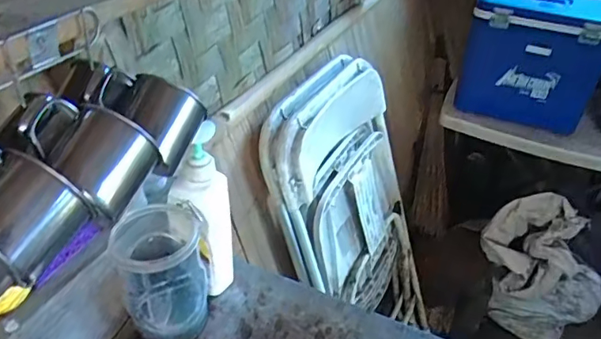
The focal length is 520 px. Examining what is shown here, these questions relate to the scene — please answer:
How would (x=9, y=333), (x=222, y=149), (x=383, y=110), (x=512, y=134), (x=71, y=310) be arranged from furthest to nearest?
(x=512, y=134) > (x=383, y=110) > (x=222, y=149) > (x=71, y=310) > (x=9, y=333)

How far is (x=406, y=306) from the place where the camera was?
5.110ft

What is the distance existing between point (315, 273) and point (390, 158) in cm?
41.3

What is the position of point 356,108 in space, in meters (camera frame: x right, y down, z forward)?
(0.129, -0.142, 1.208)

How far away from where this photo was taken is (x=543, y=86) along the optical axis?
4.797 ft

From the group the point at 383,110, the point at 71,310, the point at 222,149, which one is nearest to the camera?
the point at 71,310

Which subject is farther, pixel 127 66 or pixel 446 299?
pixel 446 299

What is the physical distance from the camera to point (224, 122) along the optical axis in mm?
885

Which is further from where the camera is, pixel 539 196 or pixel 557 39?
pixel 539 196

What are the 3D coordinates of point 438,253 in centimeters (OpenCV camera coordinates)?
(40.8, 24.6, 154.7)

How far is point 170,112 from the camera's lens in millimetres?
434

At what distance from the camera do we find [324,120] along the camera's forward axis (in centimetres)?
121.0

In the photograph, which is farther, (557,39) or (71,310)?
(557,39)

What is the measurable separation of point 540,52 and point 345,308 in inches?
41.98

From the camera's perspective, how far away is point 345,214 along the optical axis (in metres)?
1.10

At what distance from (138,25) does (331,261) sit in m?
0.61

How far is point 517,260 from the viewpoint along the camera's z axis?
62.31 inches

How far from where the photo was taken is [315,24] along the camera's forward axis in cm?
121.2

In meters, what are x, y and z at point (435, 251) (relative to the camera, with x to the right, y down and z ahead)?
(0.398, 0.242, 1.547)

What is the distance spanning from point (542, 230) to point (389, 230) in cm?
55.7

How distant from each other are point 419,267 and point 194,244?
1.08 meters

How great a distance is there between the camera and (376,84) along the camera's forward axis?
1.17 m

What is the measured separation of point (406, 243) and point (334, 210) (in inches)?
18.40
